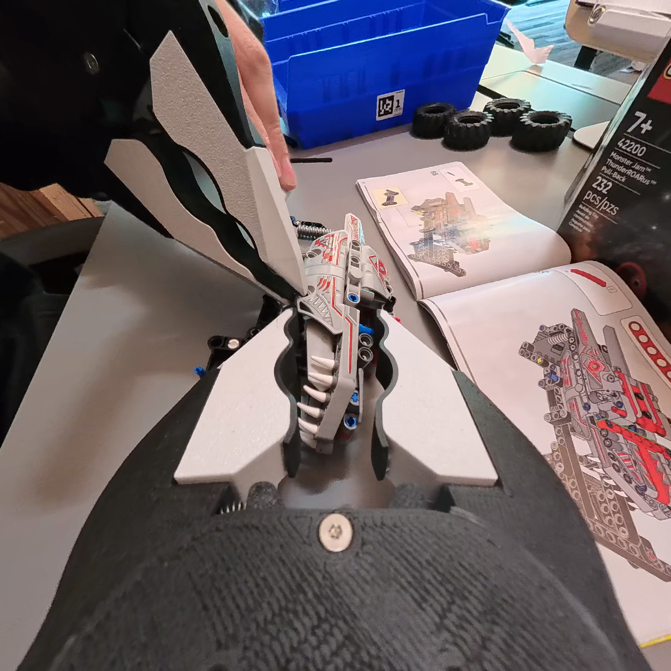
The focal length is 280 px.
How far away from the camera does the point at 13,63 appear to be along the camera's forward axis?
11.0cm

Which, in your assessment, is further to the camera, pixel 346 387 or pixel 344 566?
pixel 346 387

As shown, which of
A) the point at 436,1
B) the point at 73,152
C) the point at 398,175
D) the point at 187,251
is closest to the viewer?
the point at 73,152

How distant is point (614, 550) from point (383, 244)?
0.802 feet

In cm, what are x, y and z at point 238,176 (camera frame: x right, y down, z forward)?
(-4.0, -6.4, 11.5)

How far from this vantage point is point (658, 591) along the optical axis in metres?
0.117

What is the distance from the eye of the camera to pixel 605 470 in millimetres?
144

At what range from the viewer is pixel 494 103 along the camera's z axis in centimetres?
37.2

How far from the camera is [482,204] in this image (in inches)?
11.10

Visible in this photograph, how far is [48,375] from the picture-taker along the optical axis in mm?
220

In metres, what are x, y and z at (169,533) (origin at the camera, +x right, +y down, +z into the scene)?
(-0.031, 0.037, 0.053)

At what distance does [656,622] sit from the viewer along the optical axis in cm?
11.2

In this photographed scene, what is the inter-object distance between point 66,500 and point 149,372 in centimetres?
8.5

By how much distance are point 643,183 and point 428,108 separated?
0.317 metres

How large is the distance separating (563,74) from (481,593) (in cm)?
73.3

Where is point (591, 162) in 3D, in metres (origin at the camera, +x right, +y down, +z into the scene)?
(0.206, -0.140, 0.229)

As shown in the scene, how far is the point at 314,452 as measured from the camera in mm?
165

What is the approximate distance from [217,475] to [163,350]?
0.194 meters

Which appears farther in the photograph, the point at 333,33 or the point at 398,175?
the point at 333,33

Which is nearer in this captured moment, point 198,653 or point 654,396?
point 198,653

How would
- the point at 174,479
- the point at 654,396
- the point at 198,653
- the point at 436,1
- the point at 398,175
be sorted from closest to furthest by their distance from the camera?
the point at 198,653
the point at 174,479
the point at 654,396
the point at 398,175
the point at 436,1

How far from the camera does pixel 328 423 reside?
0.404 feet
